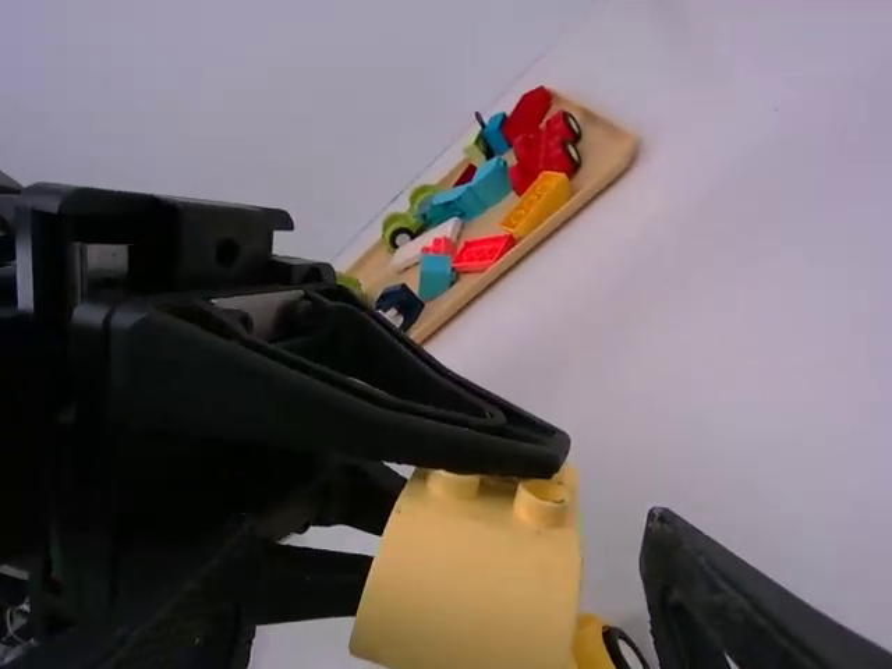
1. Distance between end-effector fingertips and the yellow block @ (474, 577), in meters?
0.012
